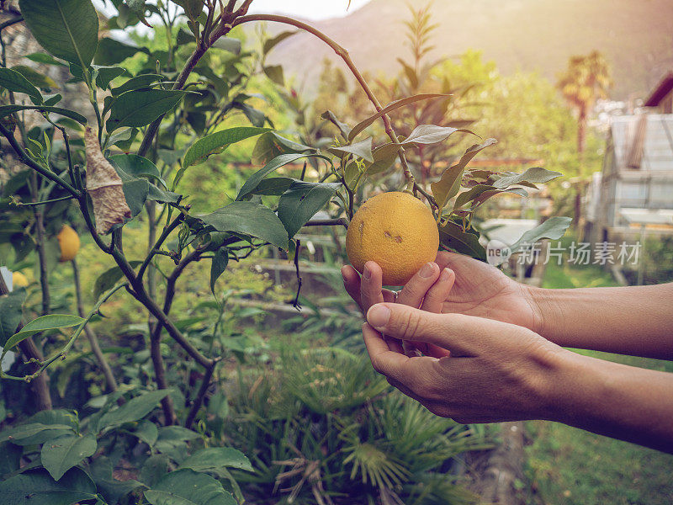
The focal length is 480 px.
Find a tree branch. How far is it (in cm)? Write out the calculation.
Position in the image: (352, 70)
Edges: (273, 14), (415, 181)
Span in the image = √((415 - 273)² + (181 - 14)²) = 219 px
Actual span ≈ 19.6 cm
Distance = focal length × actual span / span in the image = 480 × 19.6 / 219 = 43.0 cm
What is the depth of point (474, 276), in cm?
62.3
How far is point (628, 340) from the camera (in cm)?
61.7
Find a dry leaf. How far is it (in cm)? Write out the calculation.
Position in the image: (103, 187)
Edges: (87, 126), (113, 225)
Span in the image = √((113 - 87)² + (225 - 126)²) = 102 px
Actual span ≈ 7.3 cm
Distance = focal length × actual span / span in the image = 480 × 7.3 / 102 = 34.4 cm
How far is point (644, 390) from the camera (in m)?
0.431
